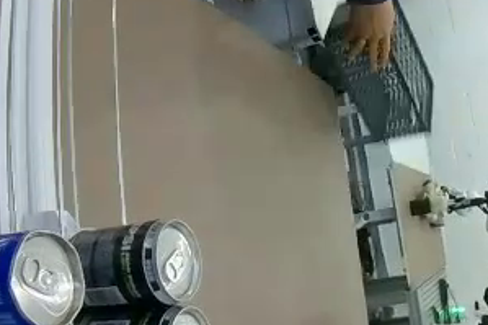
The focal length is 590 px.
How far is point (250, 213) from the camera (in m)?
0.831
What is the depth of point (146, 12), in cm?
64.1
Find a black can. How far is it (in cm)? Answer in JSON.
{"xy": [139, 263], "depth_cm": 35.0}
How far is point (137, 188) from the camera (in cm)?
58.3
